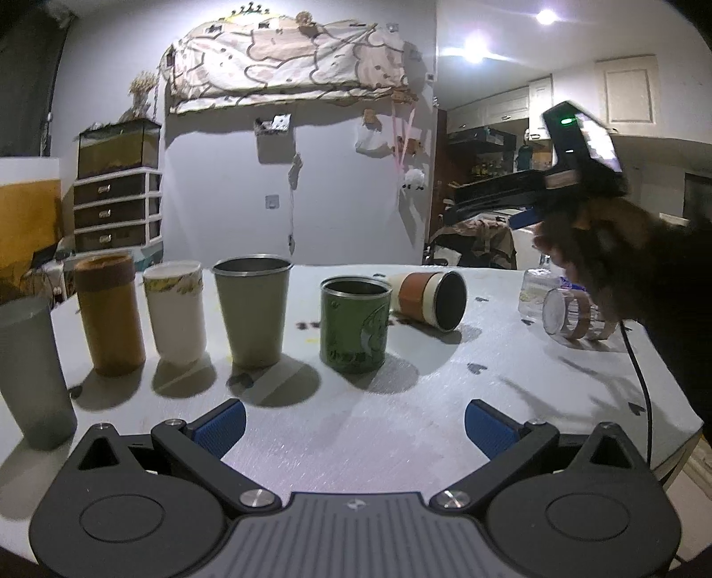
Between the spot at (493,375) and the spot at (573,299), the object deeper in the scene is the spot at (573,299).
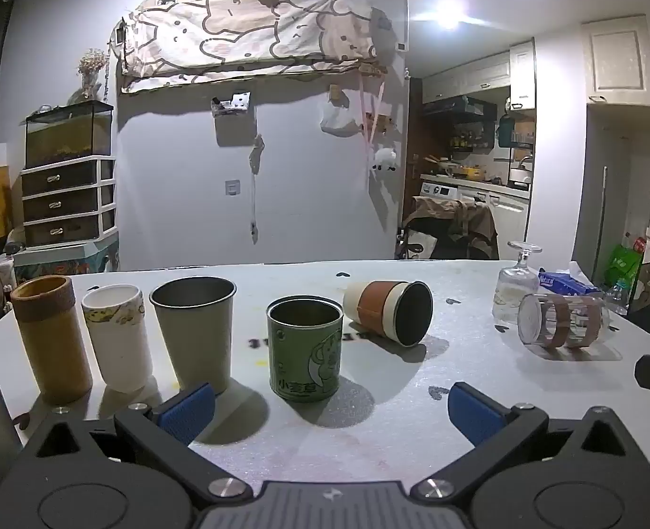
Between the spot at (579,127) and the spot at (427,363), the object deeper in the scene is the spot at (579,127).
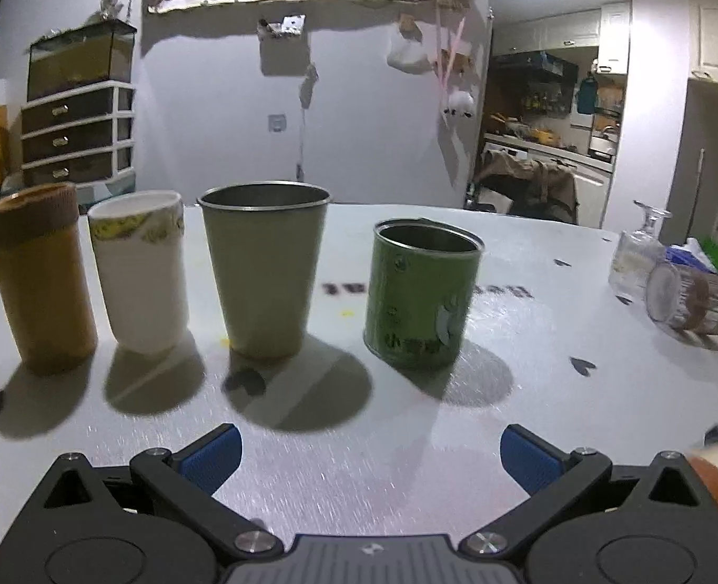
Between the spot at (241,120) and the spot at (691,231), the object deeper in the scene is the spot at (691,231).
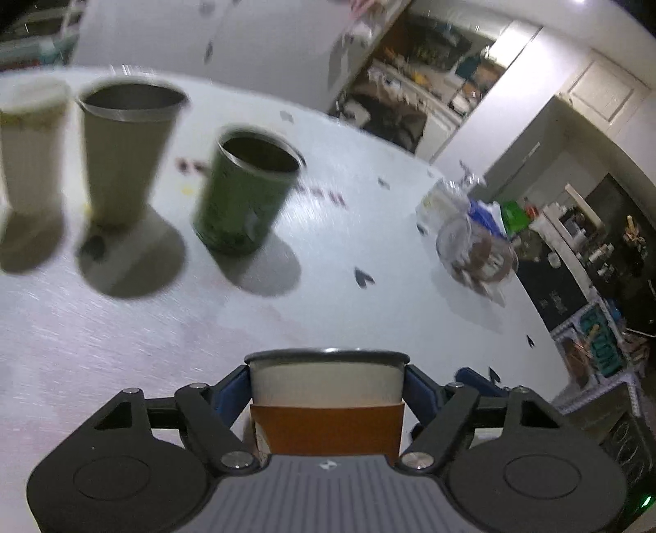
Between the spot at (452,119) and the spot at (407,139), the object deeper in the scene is the spot at (452,119).
